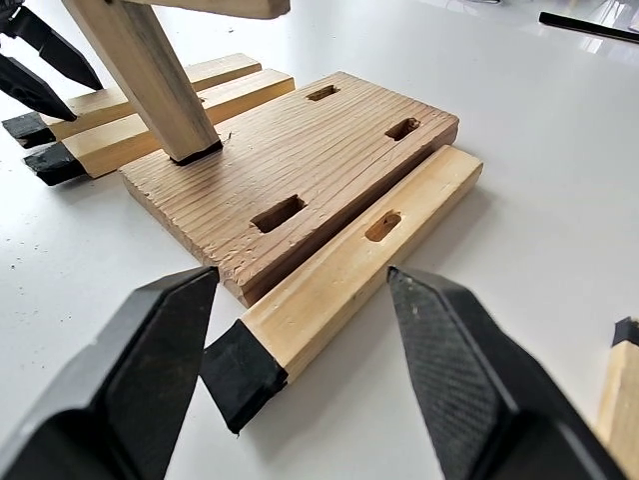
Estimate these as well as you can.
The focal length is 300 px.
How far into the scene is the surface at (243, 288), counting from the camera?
138 mm
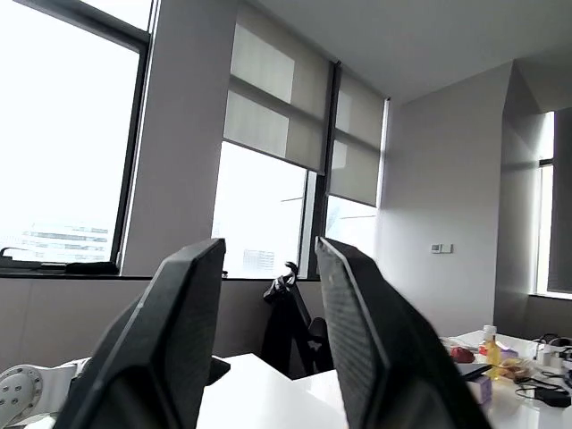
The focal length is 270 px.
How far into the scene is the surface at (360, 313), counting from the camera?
61 mm
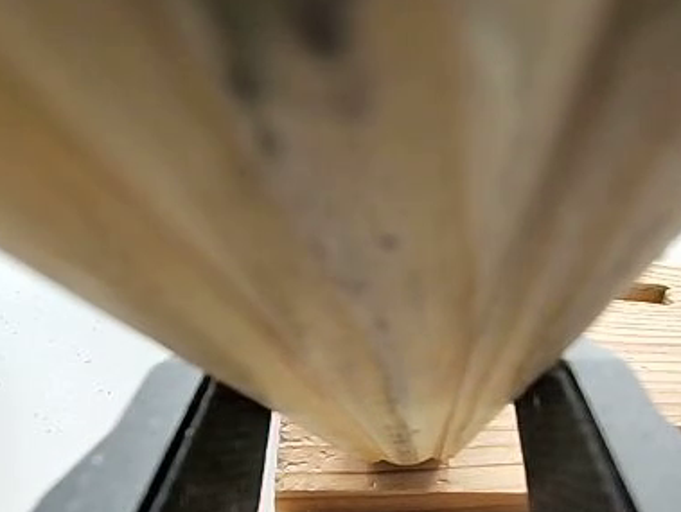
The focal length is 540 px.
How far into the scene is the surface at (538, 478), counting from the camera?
74 mm
